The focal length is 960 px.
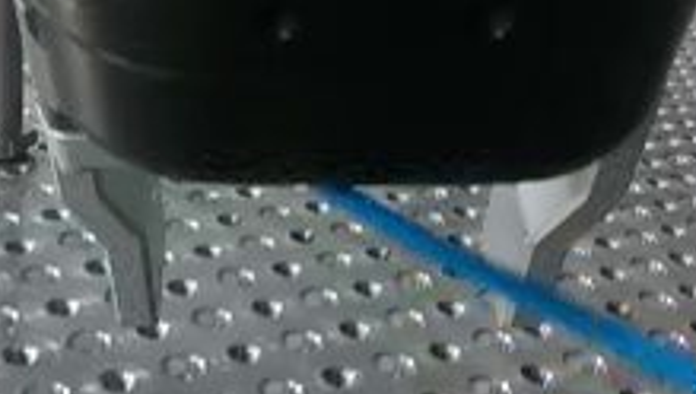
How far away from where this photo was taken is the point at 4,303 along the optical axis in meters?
0.196

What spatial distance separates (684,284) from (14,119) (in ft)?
0.608

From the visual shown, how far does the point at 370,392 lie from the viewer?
191 mm

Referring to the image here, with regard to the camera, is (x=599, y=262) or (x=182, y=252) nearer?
(x=182, y=252)

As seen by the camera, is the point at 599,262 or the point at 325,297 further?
the point at 599,262

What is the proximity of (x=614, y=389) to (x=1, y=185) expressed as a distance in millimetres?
157

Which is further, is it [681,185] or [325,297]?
[681,185]

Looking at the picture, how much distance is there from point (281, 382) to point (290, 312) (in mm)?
27

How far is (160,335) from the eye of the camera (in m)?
0.197

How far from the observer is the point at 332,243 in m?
0.250

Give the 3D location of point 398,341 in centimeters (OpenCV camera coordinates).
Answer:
(1.1, 3.2, 21.1)

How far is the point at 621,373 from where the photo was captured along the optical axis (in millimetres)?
215

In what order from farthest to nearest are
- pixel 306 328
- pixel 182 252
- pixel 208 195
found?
1. pixel 208 195
2. pixel 182 252
3. pixel 306 328

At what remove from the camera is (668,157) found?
36.5cm

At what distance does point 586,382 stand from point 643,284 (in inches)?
2.33

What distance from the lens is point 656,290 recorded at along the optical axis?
0.843 feet

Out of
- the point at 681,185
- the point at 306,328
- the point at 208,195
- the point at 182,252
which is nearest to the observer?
the point at 306,328

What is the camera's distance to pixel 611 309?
9.69 inches

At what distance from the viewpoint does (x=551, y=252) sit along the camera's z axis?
16.1 cm

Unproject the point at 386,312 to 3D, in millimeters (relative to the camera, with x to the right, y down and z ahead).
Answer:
(9, 27, 222)

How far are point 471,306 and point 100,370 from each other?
9.3 centimetres

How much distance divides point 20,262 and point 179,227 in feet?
0.146

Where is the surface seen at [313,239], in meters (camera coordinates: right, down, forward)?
(-0.009, 0.011, 0.250)
